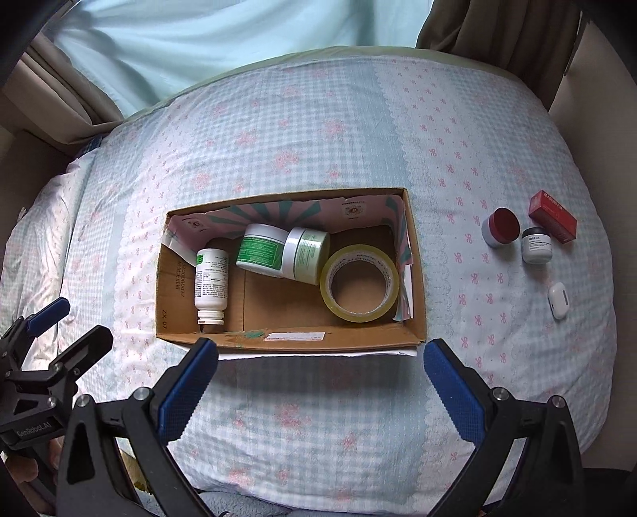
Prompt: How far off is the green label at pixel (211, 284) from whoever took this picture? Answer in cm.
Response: 31.1 cm.

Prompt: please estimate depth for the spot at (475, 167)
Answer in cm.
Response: 32.6 cm.

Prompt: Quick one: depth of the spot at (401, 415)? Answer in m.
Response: 0.277 m.

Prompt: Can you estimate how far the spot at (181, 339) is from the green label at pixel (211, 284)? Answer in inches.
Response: 3.6 in.

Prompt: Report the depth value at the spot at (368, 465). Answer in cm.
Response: 26.1 cm.

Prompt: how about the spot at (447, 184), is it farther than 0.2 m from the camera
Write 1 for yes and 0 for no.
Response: 1

